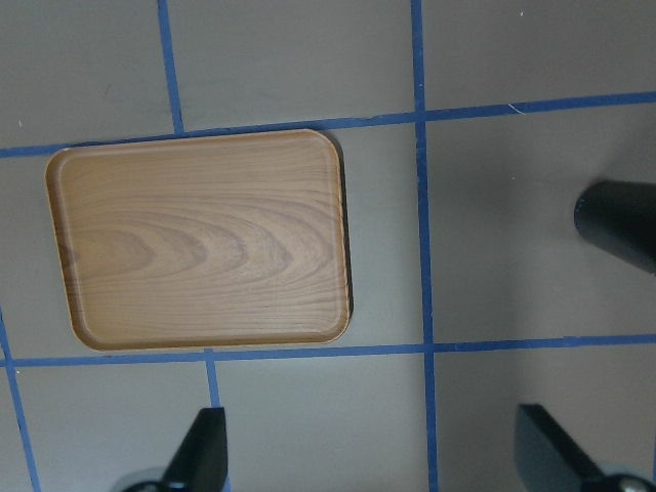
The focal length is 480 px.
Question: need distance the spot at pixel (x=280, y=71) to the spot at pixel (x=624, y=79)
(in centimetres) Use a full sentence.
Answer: The straight-line distance between the spot at pixel (x=280, y=71) and the spot at pixel (x=624, y=79) is 32.6 cm.

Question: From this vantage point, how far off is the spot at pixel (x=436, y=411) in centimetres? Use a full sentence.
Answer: The scene depth at the spot at pixel (x=436, y=411) is 52.7 cm.

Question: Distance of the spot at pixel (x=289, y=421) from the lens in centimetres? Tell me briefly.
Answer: The depth of the spot at pixel (x=289, y=421) is 54.4 cm.

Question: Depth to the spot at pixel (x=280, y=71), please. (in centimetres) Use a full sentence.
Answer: The camera is separated from the spot at pixel (x=280, y=71) by 46.7 cm.

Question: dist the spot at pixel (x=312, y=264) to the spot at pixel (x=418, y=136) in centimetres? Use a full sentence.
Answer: The 3D distance between the spot at pixel (x=312, y=264) and the spot at pixel (x=418, y=136) comes to 17.0 cm.

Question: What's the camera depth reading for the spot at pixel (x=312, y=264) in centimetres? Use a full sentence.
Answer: Seen from the camera, the spot at pixel (x=312, y=264) lies at a depth of 50.3 cm.

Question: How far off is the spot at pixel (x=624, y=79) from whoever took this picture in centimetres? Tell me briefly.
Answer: The depth of the spot at pixel (x=624, y=79) is 44.3 cm.

